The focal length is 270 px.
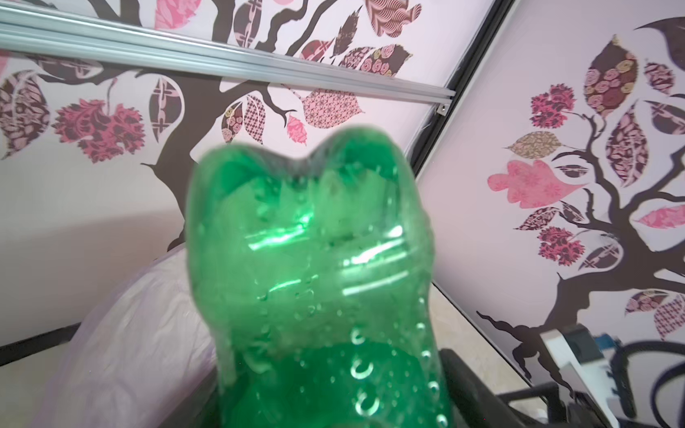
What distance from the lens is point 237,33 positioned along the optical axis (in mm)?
348

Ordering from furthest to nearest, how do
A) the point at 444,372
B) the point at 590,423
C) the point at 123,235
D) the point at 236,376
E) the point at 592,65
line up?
the point at 592,65 → the point at 123,235 → the point at 590,423 → the point at 444,372 → the point at 236,376

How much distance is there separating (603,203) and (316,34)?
63.9 cm

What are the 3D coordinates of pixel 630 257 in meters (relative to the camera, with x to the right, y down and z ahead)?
(0.569, 0.080, 0.555)

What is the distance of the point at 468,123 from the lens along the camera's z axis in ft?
2.408

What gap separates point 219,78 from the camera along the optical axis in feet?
1.226

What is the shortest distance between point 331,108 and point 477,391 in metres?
0.527

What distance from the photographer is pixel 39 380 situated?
37.0cm

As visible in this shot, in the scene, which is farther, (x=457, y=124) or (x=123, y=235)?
(x=457, y=124)

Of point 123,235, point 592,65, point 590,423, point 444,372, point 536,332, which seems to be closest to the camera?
point 444,372

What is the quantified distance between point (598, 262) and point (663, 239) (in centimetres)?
10.1

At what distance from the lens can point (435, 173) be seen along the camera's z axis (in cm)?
82.4

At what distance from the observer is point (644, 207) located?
0.529 m

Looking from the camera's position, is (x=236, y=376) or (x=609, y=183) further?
(x=609, y=183)

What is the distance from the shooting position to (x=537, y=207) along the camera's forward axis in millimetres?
653

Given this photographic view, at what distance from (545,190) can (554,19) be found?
0.334 metres

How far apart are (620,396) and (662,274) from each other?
1.266ft

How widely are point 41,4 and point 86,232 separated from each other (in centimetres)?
26.8

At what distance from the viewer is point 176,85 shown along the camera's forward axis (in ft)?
1.134

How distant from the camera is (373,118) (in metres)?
0.639

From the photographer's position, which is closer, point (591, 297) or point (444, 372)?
point (444, 372)

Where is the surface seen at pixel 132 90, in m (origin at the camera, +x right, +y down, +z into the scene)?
(-0.250, -0.137, 0.319)

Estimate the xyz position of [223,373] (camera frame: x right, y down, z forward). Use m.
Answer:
(-0.031, 0.038, 0.070)
